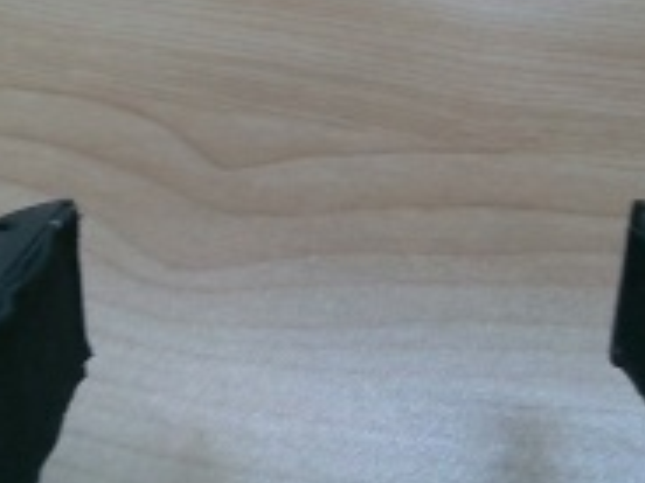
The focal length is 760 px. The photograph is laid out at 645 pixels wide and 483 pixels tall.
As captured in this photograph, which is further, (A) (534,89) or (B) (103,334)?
(A) (534,89)

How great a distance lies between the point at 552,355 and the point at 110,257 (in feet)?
0.284

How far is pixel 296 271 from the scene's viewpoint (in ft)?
0.491

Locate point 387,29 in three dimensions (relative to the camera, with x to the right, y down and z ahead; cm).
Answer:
(1.5, -5.0, 17.8)

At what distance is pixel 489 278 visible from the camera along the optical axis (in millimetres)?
148

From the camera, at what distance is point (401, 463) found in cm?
13.2

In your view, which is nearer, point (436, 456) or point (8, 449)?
point (8, 449)

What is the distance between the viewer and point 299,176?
0.524 feet

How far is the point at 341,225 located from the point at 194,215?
30mm

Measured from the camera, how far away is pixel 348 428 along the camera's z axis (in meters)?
0.135

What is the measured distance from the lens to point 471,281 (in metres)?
0.148

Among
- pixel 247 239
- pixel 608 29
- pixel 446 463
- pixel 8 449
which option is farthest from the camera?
pixel 608 29

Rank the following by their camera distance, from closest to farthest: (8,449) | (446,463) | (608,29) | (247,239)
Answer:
(8,449)
(446,463)
(247,239)
(608,29)

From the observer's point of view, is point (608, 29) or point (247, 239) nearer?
point (247, 239)

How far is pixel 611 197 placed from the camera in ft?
0.508

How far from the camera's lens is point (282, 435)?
0.135 metres

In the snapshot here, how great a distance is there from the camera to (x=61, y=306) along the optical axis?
0.089 m

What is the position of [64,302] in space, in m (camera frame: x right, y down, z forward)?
(-0.031, 0.007, 0.090)

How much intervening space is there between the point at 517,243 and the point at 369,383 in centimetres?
4.1

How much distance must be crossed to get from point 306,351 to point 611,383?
0.054m

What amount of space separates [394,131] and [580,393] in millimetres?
64

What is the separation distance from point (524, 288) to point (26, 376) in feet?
0.318

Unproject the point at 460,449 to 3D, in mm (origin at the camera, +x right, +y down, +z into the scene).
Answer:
(23, 35, 133)
